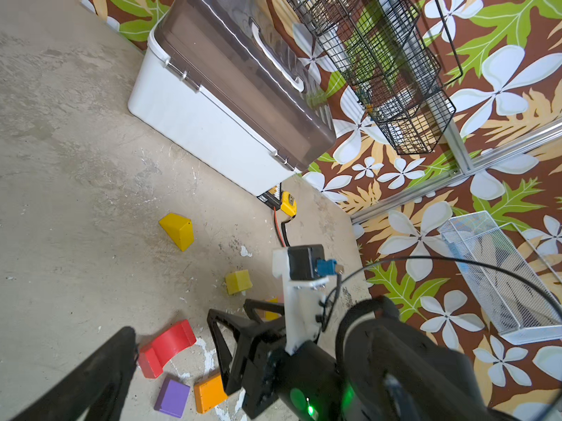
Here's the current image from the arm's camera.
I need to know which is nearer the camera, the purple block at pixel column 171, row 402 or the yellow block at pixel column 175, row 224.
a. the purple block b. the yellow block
a

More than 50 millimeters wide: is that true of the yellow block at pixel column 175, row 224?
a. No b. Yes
a

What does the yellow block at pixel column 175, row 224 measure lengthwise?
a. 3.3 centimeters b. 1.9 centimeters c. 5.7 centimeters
c

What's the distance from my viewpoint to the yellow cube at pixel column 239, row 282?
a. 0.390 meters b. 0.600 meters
a

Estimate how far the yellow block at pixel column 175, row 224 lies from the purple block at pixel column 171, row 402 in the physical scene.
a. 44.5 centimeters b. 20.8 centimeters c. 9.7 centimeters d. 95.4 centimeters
b

